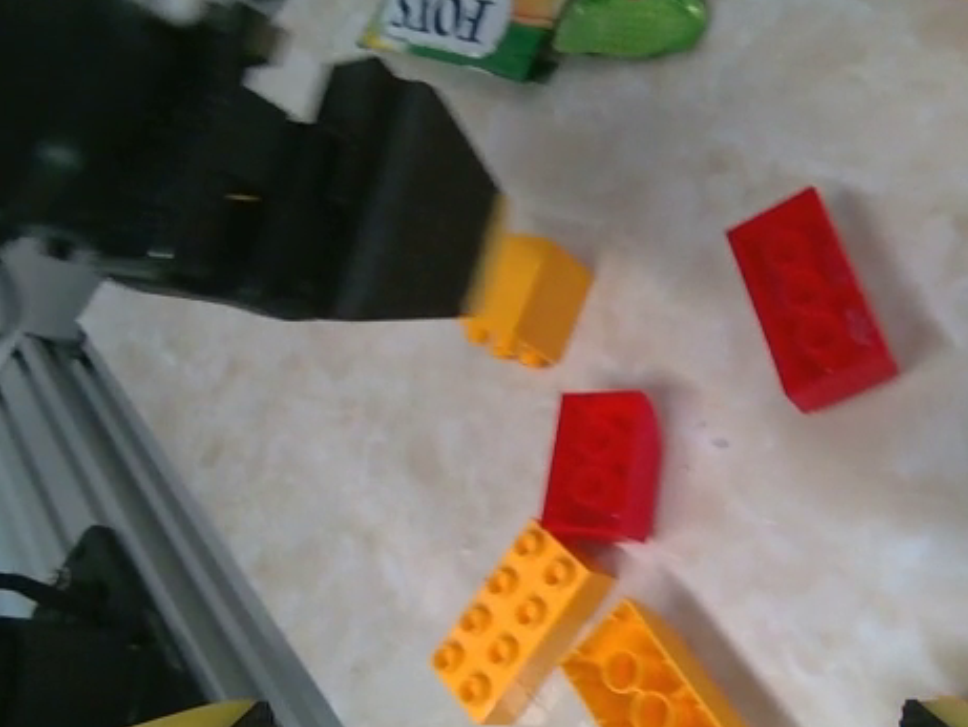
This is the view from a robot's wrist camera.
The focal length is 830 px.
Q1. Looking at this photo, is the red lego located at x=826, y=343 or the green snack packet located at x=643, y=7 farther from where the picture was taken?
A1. green snack packet

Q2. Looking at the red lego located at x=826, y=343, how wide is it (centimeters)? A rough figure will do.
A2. 3

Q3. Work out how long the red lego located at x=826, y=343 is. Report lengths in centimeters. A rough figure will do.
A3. 6

